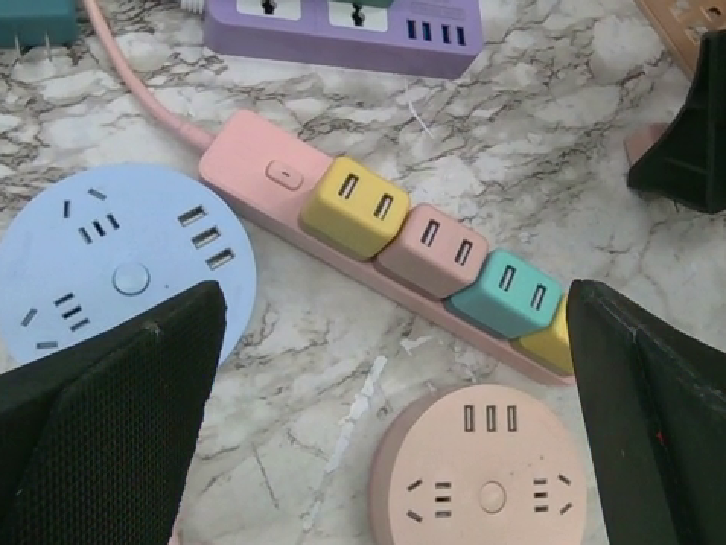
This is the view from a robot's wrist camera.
From the wrist camera's view, which side of the round blue socket hub faces away from the gripper: left or right?
=> left
If you tore the picture into two strips with a vertical tear separating the yellow plug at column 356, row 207 from the round blue socket hub, which strip would the yellow plug be on, the right or left strip?
=> right
